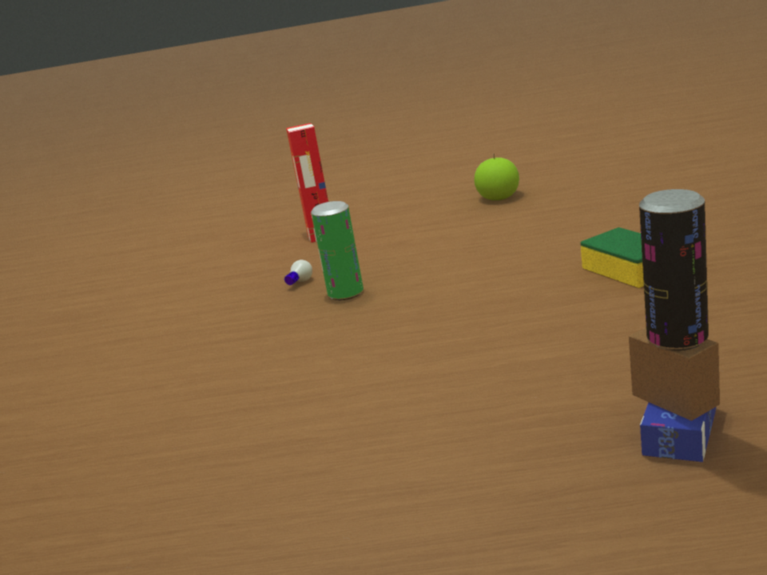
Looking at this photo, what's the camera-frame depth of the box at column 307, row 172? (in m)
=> Around 1.50 m
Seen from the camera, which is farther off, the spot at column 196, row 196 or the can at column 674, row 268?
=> The spot at column 196, row 196
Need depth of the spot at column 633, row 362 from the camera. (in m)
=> Around 0.84 m
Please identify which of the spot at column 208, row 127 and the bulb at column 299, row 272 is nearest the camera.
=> The bulb at column 299, row 272
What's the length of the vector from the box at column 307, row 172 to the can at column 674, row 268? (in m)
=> Around 0.85 m
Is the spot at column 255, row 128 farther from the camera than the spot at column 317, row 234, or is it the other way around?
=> The spot at column 255, row 128
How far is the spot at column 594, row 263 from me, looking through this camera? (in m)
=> Around 1.22 m
